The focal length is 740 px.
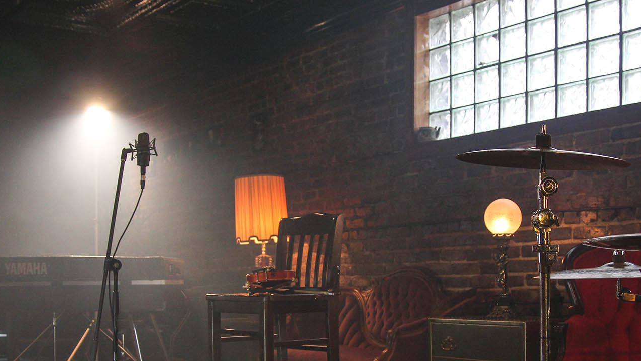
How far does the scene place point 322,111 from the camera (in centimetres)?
642

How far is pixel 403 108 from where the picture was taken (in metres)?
5.62

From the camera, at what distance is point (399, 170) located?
561 cm

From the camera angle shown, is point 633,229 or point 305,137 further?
point 305,137

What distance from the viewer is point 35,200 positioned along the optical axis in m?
10.8

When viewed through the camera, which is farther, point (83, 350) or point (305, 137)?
point (83, 350)

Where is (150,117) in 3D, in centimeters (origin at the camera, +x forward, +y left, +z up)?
(916, 207, 76)

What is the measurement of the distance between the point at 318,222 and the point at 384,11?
2.46 metres

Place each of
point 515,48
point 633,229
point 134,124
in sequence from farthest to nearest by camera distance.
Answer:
point 134,124
point 515,48
point 633,229

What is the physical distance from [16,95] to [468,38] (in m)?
7.13

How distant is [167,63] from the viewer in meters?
8.50

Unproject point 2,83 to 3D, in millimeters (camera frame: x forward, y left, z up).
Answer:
(9751, 4080, 1242)

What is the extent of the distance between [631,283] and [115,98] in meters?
7.57

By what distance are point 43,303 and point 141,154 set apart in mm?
2417

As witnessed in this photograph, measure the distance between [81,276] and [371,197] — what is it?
225 cm

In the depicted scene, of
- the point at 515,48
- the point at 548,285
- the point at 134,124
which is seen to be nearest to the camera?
the point at 548,285

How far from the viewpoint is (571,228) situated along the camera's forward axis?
4.45 metres

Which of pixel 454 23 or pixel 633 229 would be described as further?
pixel 454 23

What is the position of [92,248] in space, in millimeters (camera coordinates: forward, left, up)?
(10838, 3307, -996)

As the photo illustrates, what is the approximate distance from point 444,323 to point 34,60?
21.5 ft

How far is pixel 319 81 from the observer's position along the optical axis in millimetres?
6481

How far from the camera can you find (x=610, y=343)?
3.83 m

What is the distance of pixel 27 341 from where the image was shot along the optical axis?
27.9ft
